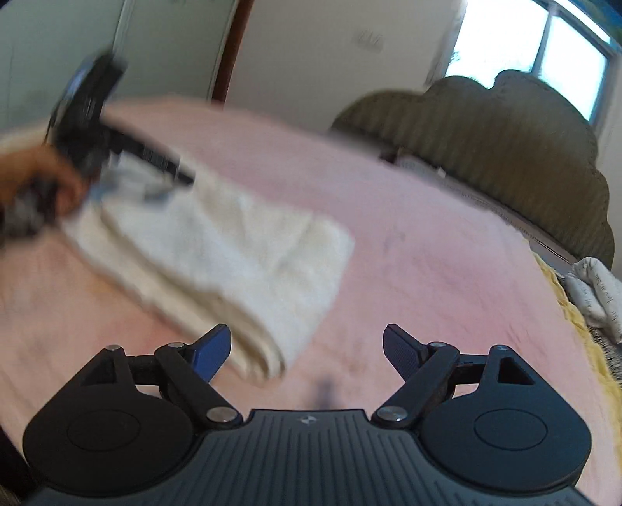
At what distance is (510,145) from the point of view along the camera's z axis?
1.223 meters

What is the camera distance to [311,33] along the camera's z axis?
4.240ft

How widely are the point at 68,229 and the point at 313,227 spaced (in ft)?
0.915

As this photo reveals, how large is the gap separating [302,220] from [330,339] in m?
0.167

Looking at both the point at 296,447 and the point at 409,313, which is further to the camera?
the point at 409,313

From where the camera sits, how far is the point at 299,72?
1.432 meters

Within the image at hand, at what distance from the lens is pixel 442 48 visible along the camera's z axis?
1141mm

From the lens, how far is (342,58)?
1.327m

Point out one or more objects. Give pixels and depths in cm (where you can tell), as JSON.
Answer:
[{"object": "yellow-edged cover", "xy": [572, 310]}, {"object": "pink blanket", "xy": [427, 272], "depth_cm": 36.3}, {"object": "folded pants", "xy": [233, 249], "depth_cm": 26.9}]

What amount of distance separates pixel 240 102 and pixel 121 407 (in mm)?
1941

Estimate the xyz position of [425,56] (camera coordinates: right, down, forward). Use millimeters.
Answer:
(632, -1135, 1192)

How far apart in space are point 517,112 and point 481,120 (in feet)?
0.785

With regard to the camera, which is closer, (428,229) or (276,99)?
(428,229)

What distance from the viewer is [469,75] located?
1.156 meters

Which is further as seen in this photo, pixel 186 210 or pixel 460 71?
pixel 460 71

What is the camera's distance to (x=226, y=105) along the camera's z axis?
165.5cm

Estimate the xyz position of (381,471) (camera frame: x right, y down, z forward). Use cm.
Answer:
(1.3, 3.9, 4.3)

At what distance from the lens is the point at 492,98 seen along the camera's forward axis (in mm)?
1137
